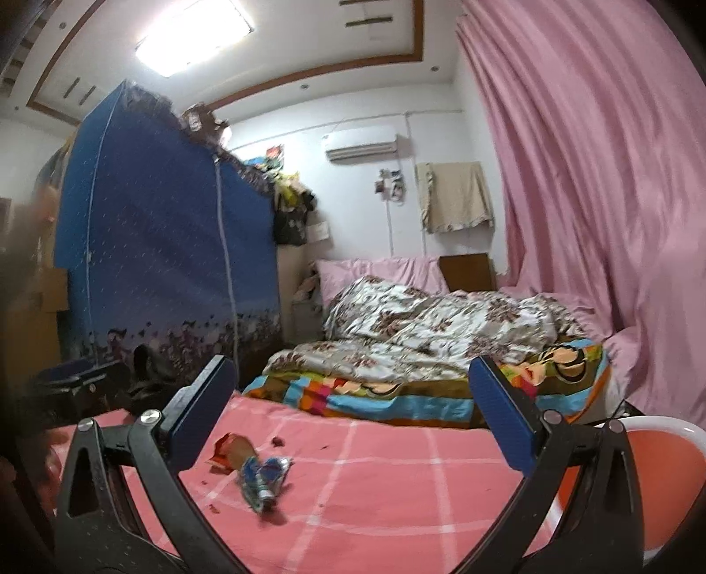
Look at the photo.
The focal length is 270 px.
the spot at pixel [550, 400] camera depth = 50 cm
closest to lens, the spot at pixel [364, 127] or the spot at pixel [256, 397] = the spot at pixel [256, 397]
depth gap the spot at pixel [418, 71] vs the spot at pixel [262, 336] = 85 cm
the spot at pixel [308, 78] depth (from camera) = 266 cm
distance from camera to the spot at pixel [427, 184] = 258 cm
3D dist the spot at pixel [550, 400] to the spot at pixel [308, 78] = 368 cm
